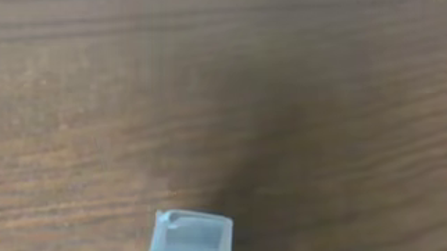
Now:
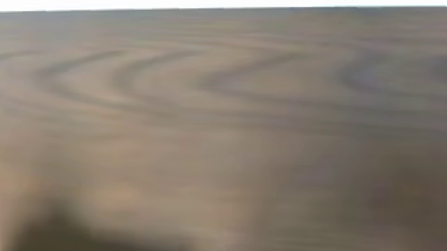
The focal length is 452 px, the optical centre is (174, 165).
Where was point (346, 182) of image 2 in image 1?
[113, 105]
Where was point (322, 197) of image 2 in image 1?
[81, 135]
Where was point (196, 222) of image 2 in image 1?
out of view
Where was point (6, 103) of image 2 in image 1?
out of view
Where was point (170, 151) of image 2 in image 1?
out of view
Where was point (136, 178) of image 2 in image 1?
out of view
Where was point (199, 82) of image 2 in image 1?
out of view
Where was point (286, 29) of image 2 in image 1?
out of view
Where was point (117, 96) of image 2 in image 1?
out of view
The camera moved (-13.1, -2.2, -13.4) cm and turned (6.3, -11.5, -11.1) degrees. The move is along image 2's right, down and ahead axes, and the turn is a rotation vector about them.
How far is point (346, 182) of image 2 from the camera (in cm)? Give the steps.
In image 1: (113, 105)
Lens distortion: small
With the camera's turn undone = (113, 105) rotated by (-6.3, 11.5, 11.1) degrees = (212, 153)
Shift in x = 212 - 346 = -134 px
Pixels from centre = 212 - 174 = 38 px
Depth = (focal length · move right - pixels from centre · move ahead) / shift = (452 · (-13.1) - 38 · (-13.4)) / (-134) = (-5921.2 - (-509.2)) / (-134) = -5412 / (-134) = 40.4 cm
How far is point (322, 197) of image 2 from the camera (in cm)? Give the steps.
In image 1: (81, 135)
Lens distortion: small
With the camera's turn undone = (81, 135) rotated by (-6.3, 11.5, 11.1) degrees = (175, 176)
Shift in x = 175 - 322 = -147 px
Pixels from centre = 175 - 174 = 1 px
Depth = (focal length · move right - pixels from centre · move ahead) / shift = (452 · (-13.1) - 1 · (-13.4)) / (-147) = (-5921.2 - (-13.4)) / (-147) = -5907.8 / (-147) = 40.2 cm
